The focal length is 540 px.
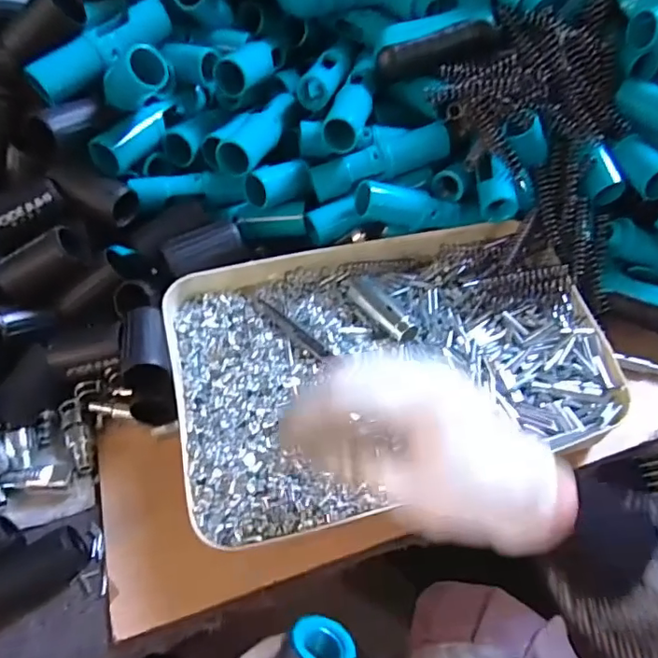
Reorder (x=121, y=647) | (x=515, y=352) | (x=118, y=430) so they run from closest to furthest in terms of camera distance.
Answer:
(x=121, y=647)
(x=515, y=352)
(x=118, y=430)

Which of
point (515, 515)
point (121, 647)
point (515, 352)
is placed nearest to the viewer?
point (515, 515)

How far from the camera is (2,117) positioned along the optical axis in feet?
1.50

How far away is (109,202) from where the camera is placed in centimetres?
45.2

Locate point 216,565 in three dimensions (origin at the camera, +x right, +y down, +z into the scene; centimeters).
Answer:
(-8.1, 17.2, 38.5)

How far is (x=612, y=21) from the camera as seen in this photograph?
0.47m

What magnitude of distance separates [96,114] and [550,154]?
37.7cm

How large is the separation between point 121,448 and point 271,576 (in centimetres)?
16.7

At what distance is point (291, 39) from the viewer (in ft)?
1.81

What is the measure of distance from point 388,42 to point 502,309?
24.5cm

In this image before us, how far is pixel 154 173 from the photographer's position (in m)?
0.50

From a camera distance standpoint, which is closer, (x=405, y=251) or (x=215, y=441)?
(x=215, y=441)

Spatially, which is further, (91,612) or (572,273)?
(572,273)

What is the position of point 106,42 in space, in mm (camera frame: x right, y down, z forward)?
(-175, -226, 468)

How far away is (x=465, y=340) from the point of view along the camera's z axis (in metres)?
0.42

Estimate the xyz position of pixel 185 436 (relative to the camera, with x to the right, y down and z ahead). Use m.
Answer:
(-0.099, 0.077, 0.381)

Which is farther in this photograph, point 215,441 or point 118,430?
point 118,430

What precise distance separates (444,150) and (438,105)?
37 mm

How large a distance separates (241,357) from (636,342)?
1.116 ft

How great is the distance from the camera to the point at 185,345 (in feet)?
1.43

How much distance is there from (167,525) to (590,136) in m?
0.46

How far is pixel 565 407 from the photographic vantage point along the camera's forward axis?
1.249ft

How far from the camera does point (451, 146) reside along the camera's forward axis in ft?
1.55
